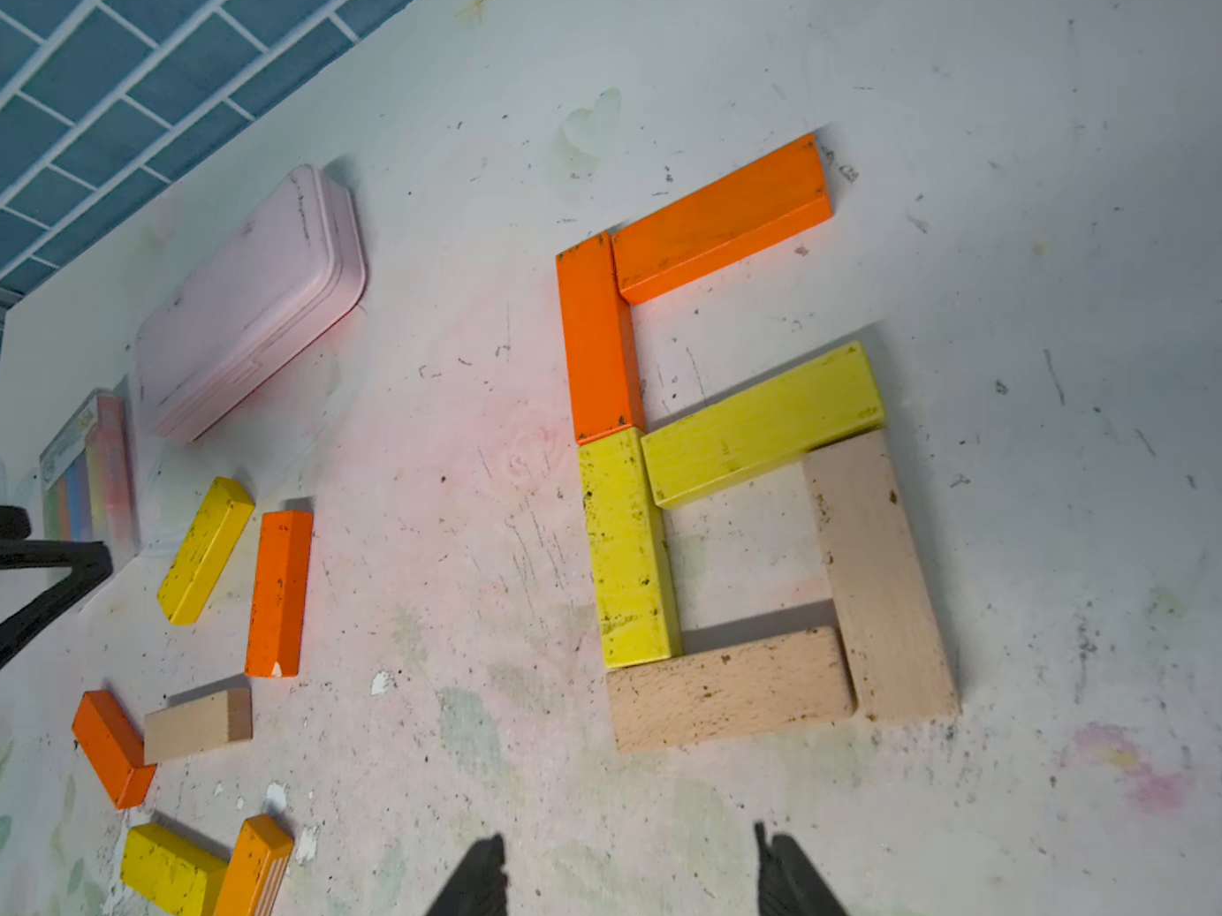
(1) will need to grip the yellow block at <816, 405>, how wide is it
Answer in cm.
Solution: Just about 3.0 cm.
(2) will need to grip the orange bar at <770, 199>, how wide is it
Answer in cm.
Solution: Just about 3.2 cm.
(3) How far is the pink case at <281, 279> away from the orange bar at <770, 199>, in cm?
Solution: roughly 28.7 cm
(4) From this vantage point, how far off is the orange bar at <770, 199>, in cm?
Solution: It's about 23.6 cm away.
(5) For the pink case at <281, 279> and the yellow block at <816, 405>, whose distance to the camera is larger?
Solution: The pink case is further away.
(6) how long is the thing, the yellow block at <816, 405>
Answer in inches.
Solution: Best guess, 3.5 in.
